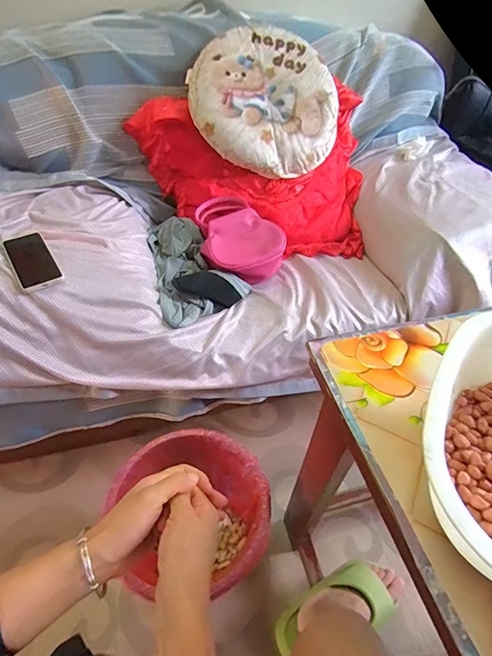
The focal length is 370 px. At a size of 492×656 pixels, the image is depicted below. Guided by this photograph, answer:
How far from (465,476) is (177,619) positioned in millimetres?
263

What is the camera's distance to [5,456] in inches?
36.85

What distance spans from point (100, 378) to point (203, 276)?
31.4cm

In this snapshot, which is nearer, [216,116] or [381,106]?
[216,116]

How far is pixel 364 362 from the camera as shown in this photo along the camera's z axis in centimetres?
44.2

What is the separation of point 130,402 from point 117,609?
16.99 inches

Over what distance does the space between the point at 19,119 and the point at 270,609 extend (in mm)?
1257

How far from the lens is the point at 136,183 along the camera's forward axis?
1034 millimetres

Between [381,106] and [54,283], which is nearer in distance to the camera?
[54,283]

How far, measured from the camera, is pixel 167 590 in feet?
1.03

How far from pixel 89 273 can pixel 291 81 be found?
685mm

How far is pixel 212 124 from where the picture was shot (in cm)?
90.3

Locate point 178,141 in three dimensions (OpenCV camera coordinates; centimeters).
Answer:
(-17.7, -49.0, 97.4)

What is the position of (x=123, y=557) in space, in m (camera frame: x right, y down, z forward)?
(-0.115, 0.216, 0.349)

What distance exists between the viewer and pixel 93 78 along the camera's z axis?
3.068 ft

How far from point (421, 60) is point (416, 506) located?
4.071ft

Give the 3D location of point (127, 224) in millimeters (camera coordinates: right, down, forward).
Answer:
(-284, -248, 893)

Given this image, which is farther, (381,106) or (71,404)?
(381,106)

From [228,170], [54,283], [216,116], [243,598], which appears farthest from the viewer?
[228,170]

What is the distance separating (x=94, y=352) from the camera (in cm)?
69.9

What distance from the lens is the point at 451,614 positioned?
28.0 cm

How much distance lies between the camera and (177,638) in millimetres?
291

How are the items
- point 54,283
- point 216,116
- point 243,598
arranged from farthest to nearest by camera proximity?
1. point 216,116
2. point 243,598
3. point 54,283
